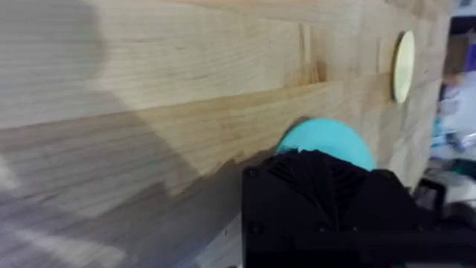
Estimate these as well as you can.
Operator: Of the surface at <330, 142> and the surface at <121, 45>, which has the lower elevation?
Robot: surface at <121, 45>
